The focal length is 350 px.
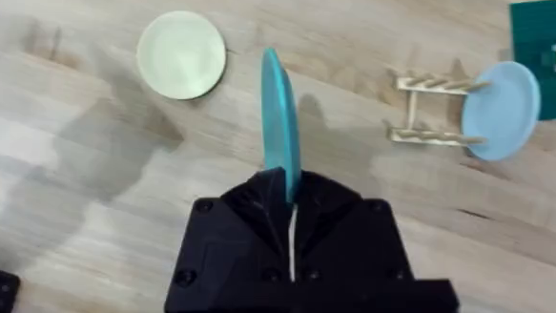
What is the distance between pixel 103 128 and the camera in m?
0.472

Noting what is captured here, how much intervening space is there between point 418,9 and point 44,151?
53.4 centimetres

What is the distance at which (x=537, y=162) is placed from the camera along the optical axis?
46.4cm

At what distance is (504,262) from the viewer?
1.539 ft

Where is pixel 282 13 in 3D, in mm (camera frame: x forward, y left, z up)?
(462, -6, 190)

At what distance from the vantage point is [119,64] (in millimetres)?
469

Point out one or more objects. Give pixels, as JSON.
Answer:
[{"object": "green baseplate", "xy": [549, 46]}]

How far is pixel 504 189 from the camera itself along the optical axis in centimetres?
46.6

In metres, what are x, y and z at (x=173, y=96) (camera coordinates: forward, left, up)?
(0.461, 0.137, 0.078)

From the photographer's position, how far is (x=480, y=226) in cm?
46.8

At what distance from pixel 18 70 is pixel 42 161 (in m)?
0.125

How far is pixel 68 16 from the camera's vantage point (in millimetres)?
467

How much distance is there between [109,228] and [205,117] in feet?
0.649

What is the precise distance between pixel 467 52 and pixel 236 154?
0.340 meters

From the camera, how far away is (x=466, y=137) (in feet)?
1.375
